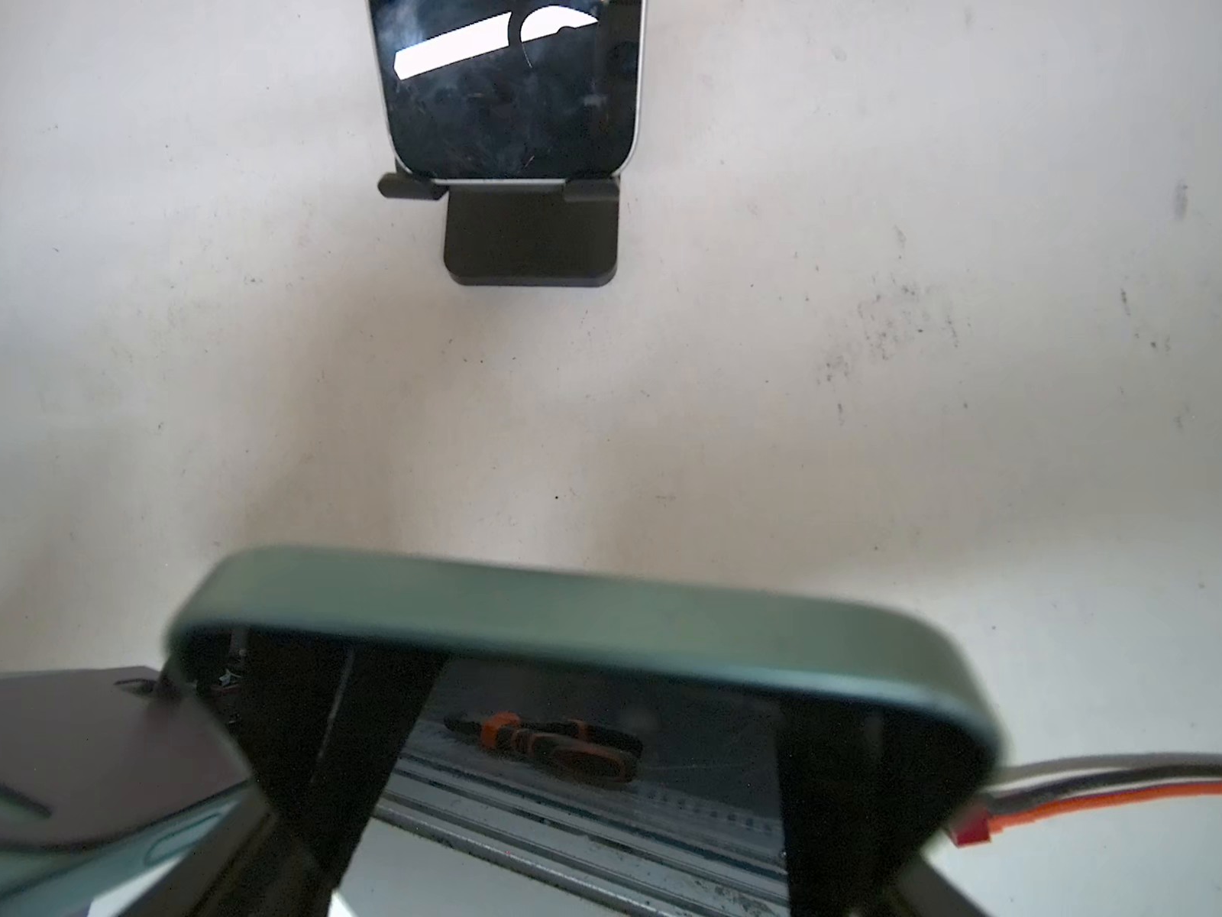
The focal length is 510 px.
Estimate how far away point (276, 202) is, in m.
0.24
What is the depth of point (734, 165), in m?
0.22
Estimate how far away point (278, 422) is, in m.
0.22
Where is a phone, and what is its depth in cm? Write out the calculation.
Location: (512, 81)
Edges: (383, 91), (638, 91)
Size in pixels = 638 - 383 = 255 px
Physical size ~ 7.1 cm
Distance from the camera = focal length * physical size / size in pixels = 510 * 7.1 / 255 = 14.2 cm
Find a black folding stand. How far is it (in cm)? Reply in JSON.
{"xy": [527, 234], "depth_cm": 21.5}
